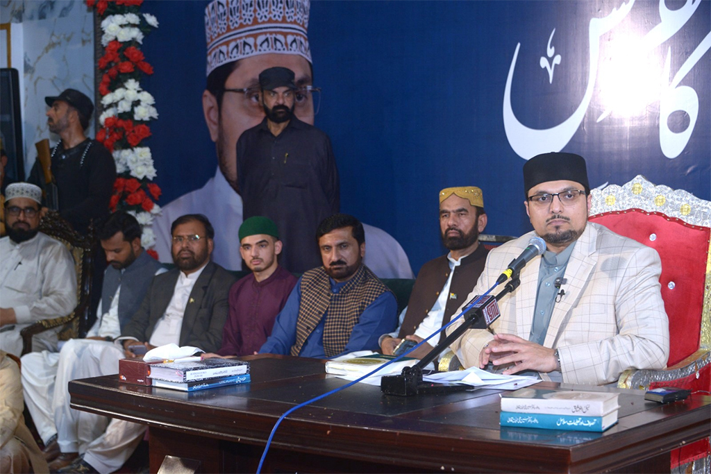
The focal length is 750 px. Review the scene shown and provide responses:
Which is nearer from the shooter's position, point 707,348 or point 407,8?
point 707,348

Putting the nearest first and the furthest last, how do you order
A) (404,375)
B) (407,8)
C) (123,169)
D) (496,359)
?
(404,375) < (496,359) < (407,8) < (123,169)

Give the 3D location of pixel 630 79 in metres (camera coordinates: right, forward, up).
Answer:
(1.38, 3.77, 0.79)

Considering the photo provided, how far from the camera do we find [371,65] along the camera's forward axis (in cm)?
476

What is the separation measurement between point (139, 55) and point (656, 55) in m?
3.99

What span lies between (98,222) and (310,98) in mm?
1970

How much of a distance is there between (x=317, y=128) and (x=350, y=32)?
0.66 m

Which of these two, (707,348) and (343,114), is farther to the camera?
(343,114)

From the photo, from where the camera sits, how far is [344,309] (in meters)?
4.11

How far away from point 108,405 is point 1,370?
81 cm

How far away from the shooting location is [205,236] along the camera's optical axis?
5.01m

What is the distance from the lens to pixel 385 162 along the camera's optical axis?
4711 mm

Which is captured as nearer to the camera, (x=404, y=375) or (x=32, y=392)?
(x=404, y=375)

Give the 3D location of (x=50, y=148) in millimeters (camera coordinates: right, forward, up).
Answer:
(-2548, 6270, 736)

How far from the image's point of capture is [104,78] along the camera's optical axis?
607 cm

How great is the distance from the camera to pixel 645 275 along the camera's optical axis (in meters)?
2.85

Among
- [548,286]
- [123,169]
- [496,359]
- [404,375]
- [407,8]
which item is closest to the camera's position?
[404,375]

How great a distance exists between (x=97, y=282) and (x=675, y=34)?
14.2 ft

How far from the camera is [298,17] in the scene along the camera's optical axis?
512 centimetres

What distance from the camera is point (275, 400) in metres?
2.16

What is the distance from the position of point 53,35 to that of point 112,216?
6.71ft

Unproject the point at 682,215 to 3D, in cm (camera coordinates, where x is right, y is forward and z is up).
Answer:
(140, 321, 9)

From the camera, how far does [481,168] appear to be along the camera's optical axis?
4.32m
